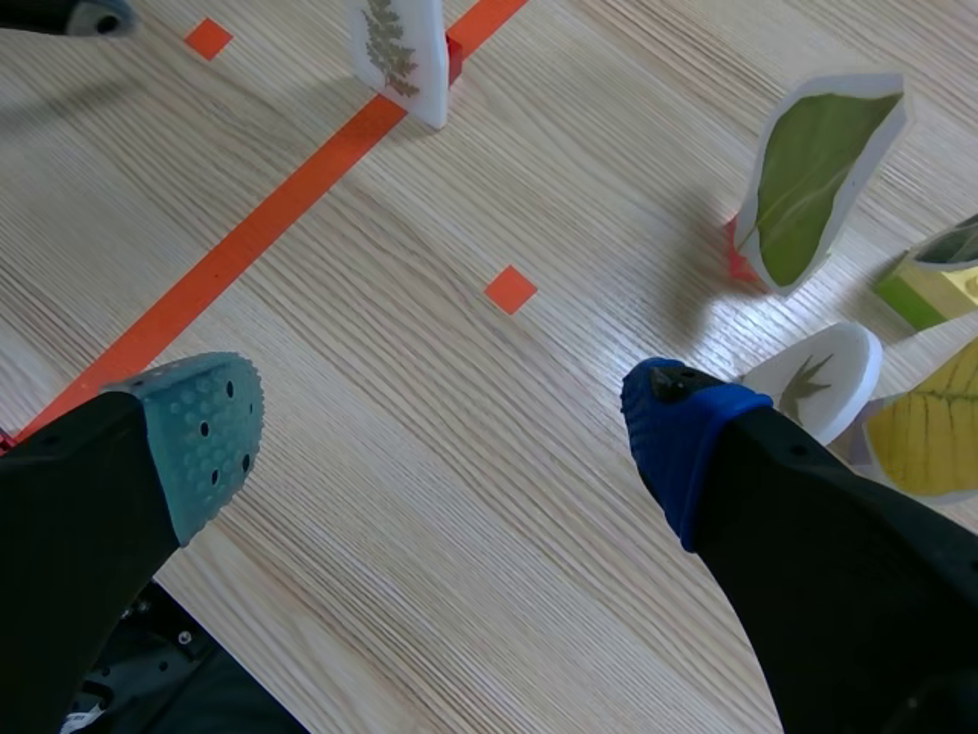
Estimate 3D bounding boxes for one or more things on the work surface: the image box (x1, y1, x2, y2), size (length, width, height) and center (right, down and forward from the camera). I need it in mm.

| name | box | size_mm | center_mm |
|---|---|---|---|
| white fern leaf card | [734, 73, 908, 295] | [75, 11, 136] | [128, -74, 255] |
| green leaf cutout | [755, 93, 903, 287] | [66, 10, 125] | [127, -71, 259] |

